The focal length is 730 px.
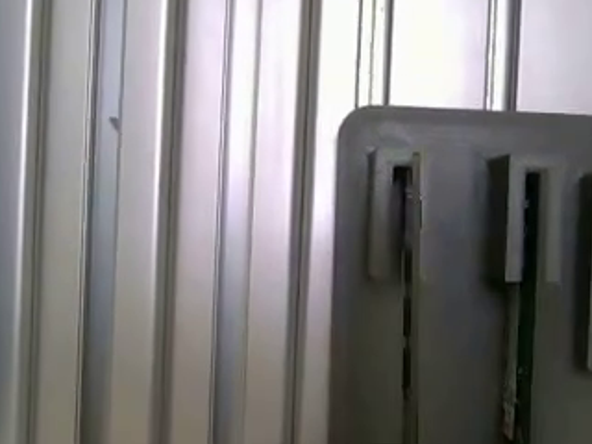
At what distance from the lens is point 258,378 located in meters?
0.223

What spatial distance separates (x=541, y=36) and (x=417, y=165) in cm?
6.9

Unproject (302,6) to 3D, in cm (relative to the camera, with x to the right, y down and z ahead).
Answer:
(0.2, -6.6, 22.6)

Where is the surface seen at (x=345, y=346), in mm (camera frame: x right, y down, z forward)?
(15, 37, 213)

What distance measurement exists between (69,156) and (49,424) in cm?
8.1

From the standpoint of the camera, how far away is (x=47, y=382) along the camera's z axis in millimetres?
224

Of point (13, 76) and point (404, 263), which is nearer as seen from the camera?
point (404, 263)

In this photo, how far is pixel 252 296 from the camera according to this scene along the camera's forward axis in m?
0.224

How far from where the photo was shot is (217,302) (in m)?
0.225

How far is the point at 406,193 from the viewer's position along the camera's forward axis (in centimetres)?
19.8

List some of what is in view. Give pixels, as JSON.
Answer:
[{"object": "ram", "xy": [411, 311]}]

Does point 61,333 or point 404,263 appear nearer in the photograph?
point 404,263

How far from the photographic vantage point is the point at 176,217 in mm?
226

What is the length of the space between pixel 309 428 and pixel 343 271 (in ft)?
0.164

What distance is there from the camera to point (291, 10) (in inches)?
8.89

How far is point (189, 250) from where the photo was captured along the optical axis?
22.5cm

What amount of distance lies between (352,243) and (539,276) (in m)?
0.055
